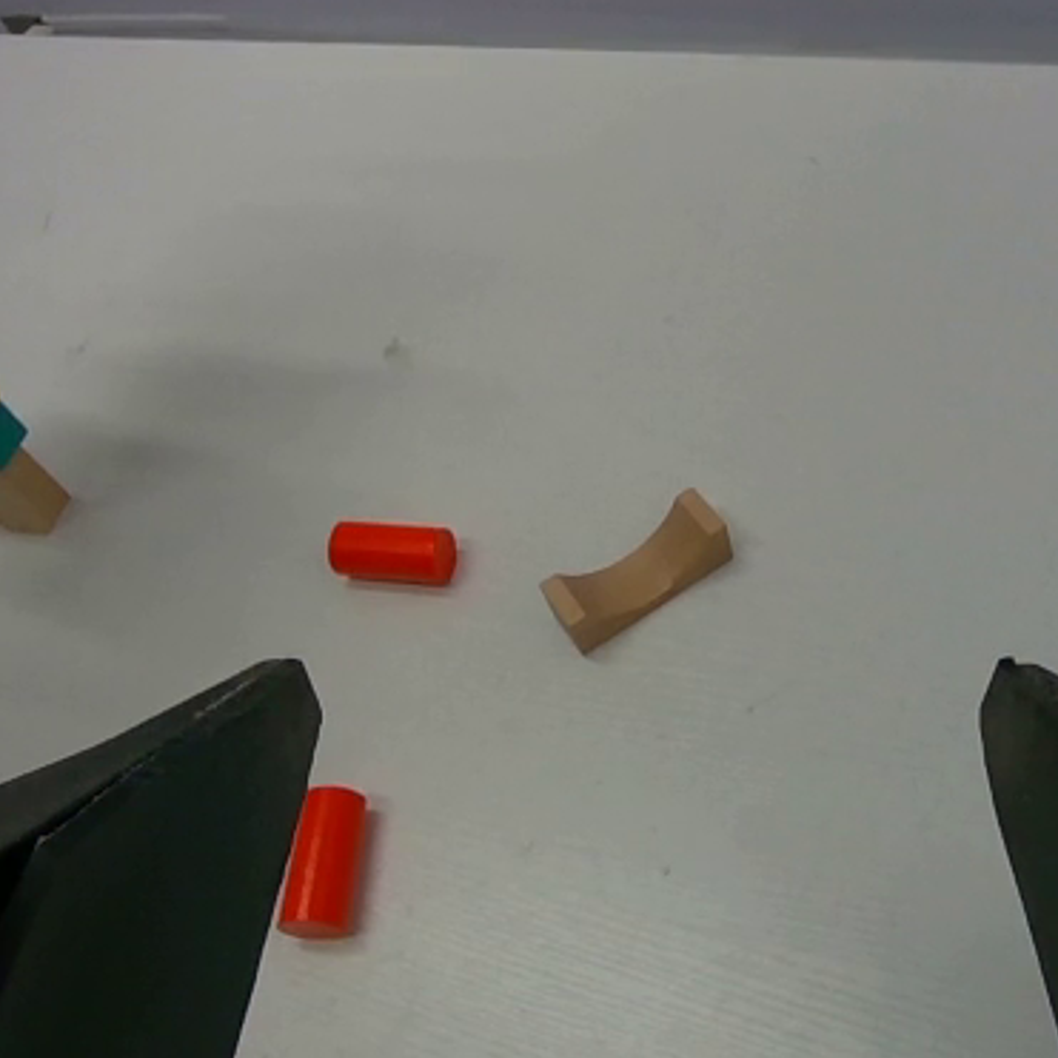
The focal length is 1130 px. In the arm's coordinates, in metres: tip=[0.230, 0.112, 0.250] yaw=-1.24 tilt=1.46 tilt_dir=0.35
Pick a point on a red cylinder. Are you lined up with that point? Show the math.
Red cylinder: pixel (329, 834)
Spot straight below the gripper: (791, 1044)
Offset right in the image ≈ -0.158 m
Offset up in the image ≈ 0.070 m
Image right, in the arm's axes = (cos(yaw), sin(yaw)) = (cos(-1.24), sin(-1.24)) = (0.325, -0.946)
Image up, in the arm's axes = (-sin(yaw), cos(yaw)) = (0.946, 0.325)
Move = offset right × image right + offset up × image up = -0.158 × (0.325, -0.946) + 0.070 × (0.946, 0.325) = (0.015, 0.172) m
New position = tip + move = (0.230, 0.112) + (0.015, 0.172) = (0.245, 0.284) m
Length of the move = √(0.015² + 0.172²) = 0.173 m
Lined up (within 0.02 m)? 0.173 ≥ 0.02, so no
